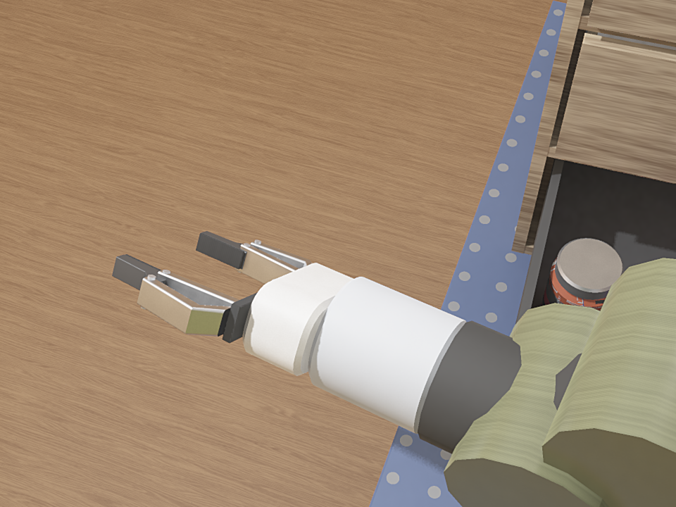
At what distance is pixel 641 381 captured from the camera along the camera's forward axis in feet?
1.457

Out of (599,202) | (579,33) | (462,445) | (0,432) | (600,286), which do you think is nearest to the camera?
(462,445)

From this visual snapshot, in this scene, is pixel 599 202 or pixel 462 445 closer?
pixel 462 445

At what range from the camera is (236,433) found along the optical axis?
1.816m

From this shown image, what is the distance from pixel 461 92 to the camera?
7.597 ft

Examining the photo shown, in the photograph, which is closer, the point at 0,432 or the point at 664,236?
the point at 664,236

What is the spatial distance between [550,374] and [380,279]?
1.496 metres

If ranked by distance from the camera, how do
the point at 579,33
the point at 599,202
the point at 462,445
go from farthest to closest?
the point at 599,202 > the point at 579,33 > the point at 462,445

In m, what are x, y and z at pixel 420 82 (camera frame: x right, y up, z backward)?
(0.194, 0.404, -2.336)

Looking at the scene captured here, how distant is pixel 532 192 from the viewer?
0.903 meters

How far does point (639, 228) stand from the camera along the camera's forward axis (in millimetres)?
976

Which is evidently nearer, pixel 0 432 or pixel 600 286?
pixel 600 286

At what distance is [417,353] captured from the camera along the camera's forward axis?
0.539m

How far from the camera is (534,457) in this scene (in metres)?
0.485

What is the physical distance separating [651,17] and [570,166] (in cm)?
33.2

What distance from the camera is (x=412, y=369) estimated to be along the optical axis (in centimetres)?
53.7

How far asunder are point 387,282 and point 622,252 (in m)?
1.063

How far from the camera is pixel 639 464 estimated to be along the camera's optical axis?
17.38 inches

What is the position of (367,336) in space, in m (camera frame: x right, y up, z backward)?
(0.016, -0.046, -0.547)

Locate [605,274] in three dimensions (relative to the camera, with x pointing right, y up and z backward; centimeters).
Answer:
(22.2, -1.7, -82.0)

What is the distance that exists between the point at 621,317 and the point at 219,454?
1399 mm

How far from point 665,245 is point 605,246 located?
0.157 meters

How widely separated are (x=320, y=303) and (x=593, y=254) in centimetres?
35.7
